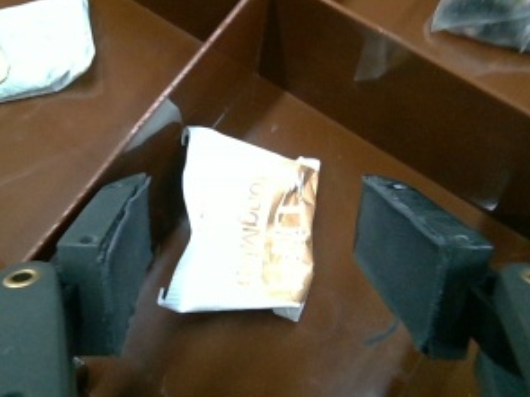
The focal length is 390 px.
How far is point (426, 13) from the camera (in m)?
0.154
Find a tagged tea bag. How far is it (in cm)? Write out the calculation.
Location: (247, 261)
Edge pixels: (231, 309), (257, 147)
Size in the image = √((257 − 231)² + (309 − 147)²) = 164 px
Real size ≈ 4.8 cm
Distance from the camera = focal length × real size / size in the image = 390 × 4.8 / 164 = 11.4 cm
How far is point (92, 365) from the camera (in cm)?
12.1
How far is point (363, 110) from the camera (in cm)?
12.7
